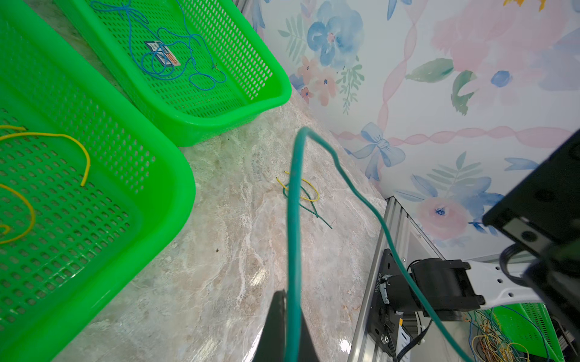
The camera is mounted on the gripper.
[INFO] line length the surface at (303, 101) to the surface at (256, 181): 31.9 centimetres
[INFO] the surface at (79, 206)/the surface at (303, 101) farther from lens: the surface at (303, 101)
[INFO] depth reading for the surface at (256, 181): 36.1 centimetres
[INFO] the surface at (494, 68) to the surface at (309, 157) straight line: 40.2 centimetres
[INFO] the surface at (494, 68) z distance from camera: 40.5 centimetres
